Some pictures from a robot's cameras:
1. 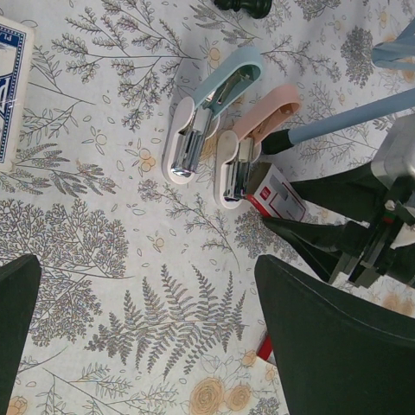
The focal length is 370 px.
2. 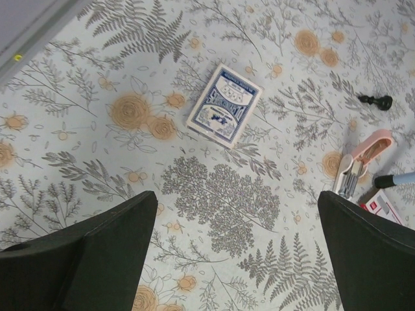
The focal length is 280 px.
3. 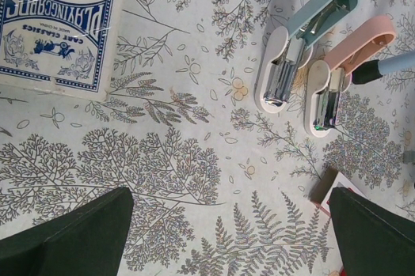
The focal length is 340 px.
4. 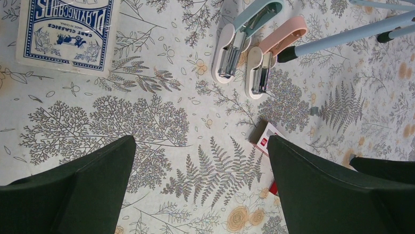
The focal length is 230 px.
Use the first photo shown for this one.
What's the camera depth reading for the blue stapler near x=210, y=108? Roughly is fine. 29 cm
